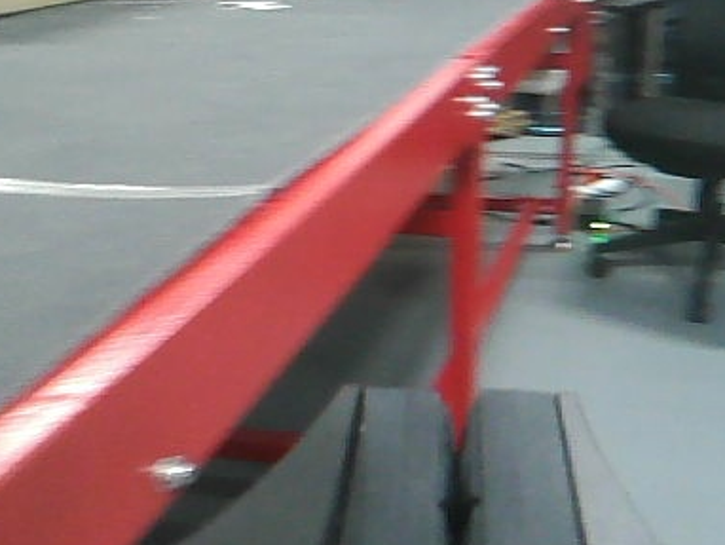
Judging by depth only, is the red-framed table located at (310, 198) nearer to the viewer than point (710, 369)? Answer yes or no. yes
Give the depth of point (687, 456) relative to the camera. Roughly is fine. approx. 1.74 m
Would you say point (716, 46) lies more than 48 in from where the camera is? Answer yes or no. yes
